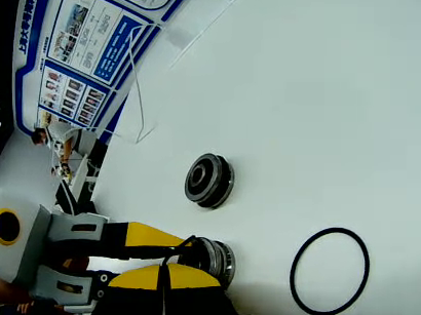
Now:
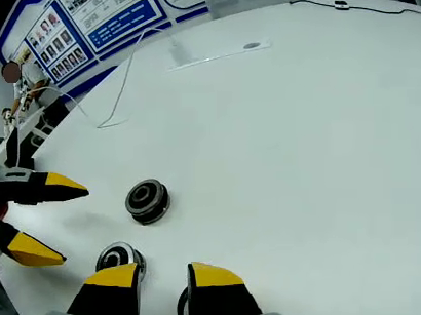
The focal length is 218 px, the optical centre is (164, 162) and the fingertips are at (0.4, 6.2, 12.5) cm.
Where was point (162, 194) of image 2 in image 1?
[220, 165]
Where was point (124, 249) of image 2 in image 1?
[201, 245]
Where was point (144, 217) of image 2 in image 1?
[210, 199]
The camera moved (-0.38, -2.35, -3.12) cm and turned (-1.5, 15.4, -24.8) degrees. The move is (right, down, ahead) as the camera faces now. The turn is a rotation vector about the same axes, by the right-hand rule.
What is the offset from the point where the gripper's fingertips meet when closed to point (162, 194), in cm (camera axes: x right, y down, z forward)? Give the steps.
Same point in image 1: (220, 165)
Lens distortion: small
Corrected for the turn = (220, 165) rotated by (1.5, -15.4, 24.8) degrees = (157, 170)
Parallax in y = 170 − 194 = -24 px
Pixels from centre = 170 − 162 = 8 px
Depth = (focal length × move down − pixels from centre × move ahead) ÷ parallax = (218 × (-2.35) − 8 × (-3.12)) ÷ (-24) = (-512.3 − (-24.96)) ÷ (-24) = -487.34 ÷ (-24) = 20.3 cm
Right of the camera = (x − centre x) × depth ÷ focal length = (162 − 164) × 20.3 ÷ 218 = -0.2 cm
Down from the camera = (y − centre y) × depth ÷ focal length = (194 − 162) × 20.3 ÷ 218 = 3.0 cm
Offset = (right, down, depth) − fingertips = (-0.2, 3.0, 20.3) − (0.4, 6.2, 12.5) = (-0.6, -3.2, 7.8) cm
Between the fingers? no
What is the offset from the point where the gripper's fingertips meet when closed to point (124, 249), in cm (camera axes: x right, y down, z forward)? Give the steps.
Same point in image 1: (201, 245)
Lens distortion: too large to triangulate
Depth by eye ≈ 16.6 cm
Right of the camera ≈ -3.2 cm
Down from the camera ≈ 7.2 cm
Offset = (right, down, depth) − fingertips = (-3.2, 7.2, 16.6) − (0.4, 6.2, 12.5) = (-3.6, 1.0, 4.1) cm
Between the fingers? no
